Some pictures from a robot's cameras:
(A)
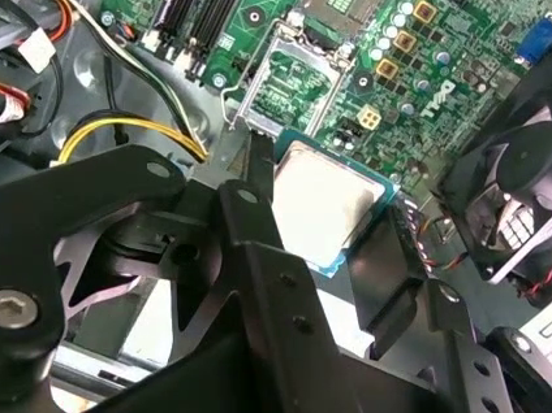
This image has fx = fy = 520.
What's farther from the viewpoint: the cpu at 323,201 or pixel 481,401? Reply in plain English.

The cpu at 323,201 is the farther one.

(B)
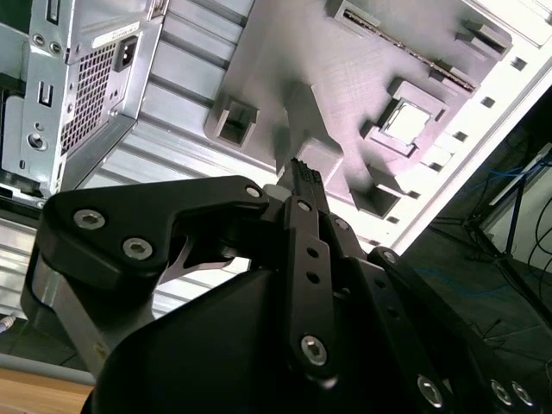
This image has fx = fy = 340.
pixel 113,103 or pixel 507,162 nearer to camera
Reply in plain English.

Looks like pixel 113,103.

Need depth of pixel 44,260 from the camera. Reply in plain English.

Roughly 7.6 centimetres.

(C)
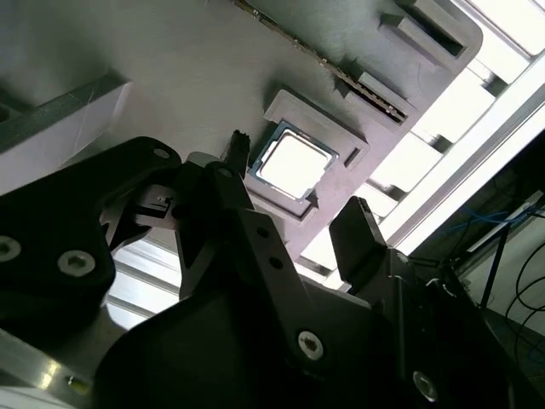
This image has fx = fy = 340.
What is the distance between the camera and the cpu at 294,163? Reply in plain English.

Roughly 18.6 centimetres.

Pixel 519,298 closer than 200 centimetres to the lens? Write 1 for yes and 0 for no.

1

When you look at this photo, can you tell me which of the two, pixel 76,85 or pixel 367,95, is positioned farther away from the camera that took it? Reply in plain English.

Pixel 76,85.

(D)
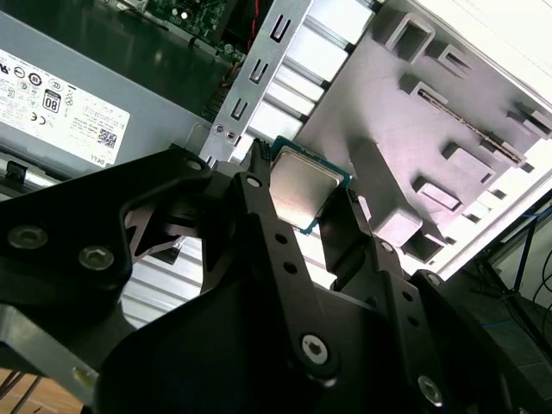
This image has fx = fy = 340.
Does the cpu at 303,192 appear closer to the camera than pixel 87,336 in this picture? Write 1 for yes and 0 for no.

0

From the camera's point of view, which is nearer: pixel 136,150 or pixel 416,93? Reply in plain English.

The closer one is pixel 136,150.

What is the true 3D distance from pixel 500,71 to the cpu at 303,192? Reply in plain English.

Straight line: 28.9 centimetres.

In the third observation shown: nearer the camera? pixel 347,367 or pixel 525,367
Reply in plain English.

Pixel 347,367 is closer.

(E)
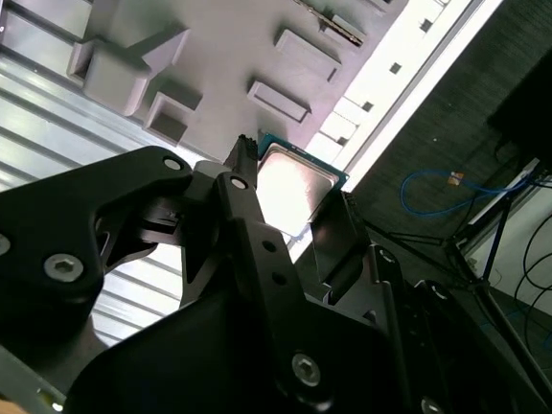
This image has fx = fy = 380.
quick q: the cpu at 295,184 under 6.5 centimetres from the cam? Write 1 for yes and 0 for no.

0

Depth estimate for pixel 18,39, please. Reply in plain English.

Around 32.1 centimetres.

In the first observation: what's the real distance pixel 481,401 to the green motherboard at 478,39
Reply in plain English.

Roughly 26.7 centimetres.

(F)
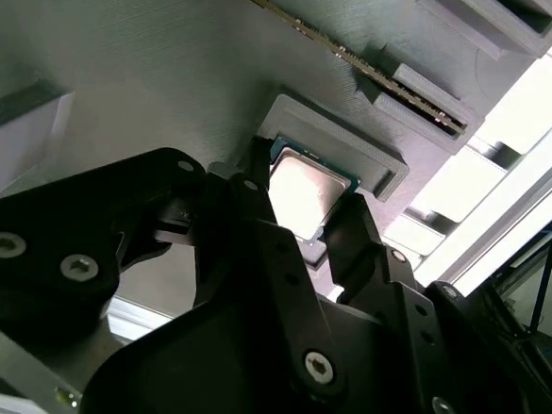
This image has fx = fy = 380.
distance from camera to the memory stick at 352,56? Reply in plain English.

11.2 centimetres from the camera.

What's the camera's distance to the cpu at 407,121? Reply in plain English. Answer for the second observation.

Close to 32.7 centimetres.

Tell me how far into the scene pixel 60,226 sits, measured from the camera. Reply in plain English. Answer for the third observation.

The camera is 7.0 centimetres from pixel 60,226.

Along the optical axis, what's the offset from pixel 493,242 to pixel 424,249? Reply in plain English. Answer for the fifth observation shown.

Roughly 26.5 centimetres farther from the camera.

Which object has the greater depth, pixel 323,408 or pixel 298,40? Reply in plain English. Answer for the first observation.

Probably pixel 298,40.

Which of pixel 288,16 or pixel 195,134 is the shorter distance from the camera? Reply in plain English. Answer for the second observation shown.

Pixel 288,16 sits closer.

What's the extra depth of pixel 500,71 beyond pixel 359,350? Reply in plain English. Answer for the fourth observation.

It's 24.4 centimetres farther away.

